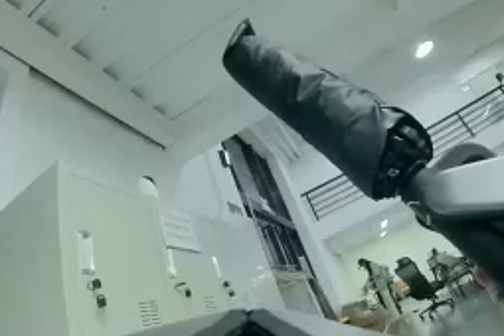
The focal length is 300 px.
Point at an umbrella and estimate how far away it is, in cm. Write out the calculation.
Position in the image: (329, 105)
Edge pixels: (299, 133), (346, 79)
Size in pixels = √((346 − 299)² + (133 − 79)²) = 72 px
True size ≈ 5.6 cm
Depth = focal length × true size ÷ size in pixels = 300 × 5.6 ÷ 72 = 23.3 cm
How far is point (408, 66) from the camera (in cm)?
592.4
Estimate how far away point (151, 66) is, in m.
1.793
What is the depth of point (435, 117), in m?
6.228
